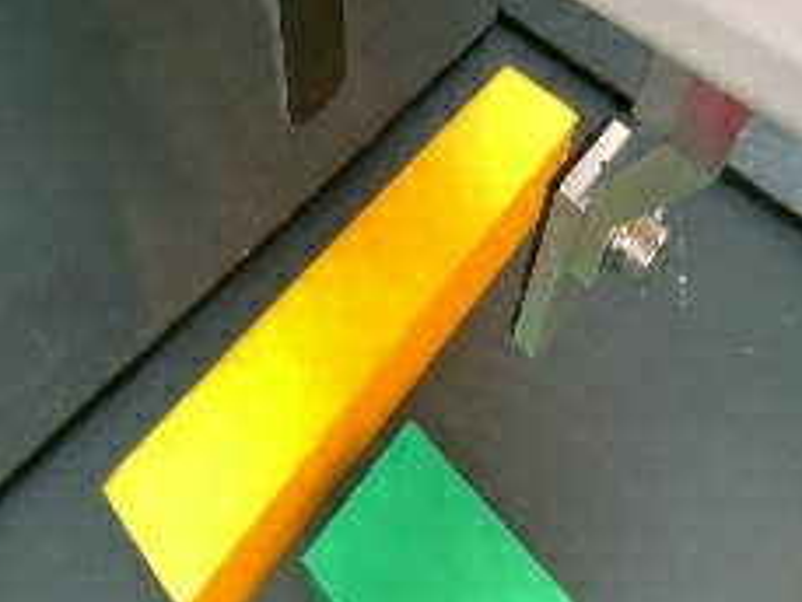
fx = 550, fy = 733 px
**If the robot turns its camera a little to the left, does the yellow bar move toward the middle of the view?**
yes

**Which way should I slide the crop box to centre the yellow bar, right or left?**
left

